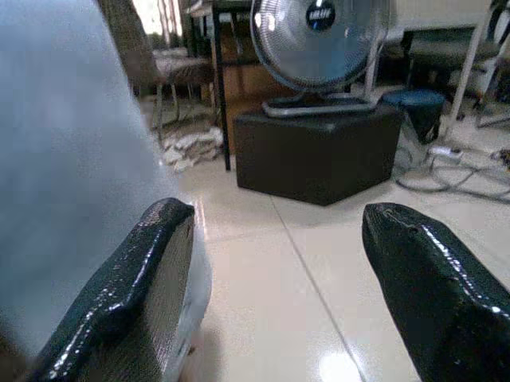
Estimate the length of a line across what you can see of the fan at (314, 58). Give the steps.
Physical size ~ 36.0 cm
Edges: (259, 58), (375, 58)
Apparent size = 375 - 259 = 116 px
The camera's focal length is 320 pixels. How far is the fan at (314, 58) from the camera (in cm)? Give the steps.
Depth = focal length * physical size / apparent size = 320 * 36.0 / 116 = 99.3 cm
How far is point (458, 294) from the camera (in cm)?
6.1
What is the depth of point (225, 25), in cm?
118.5
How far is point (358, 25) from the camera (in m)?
0.967
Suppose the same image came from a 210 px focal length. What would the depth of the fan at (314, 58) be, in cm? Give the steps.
Depth = focal length * physical size / apparent size = 210 * 36.0 / 116 = 65.2 cm
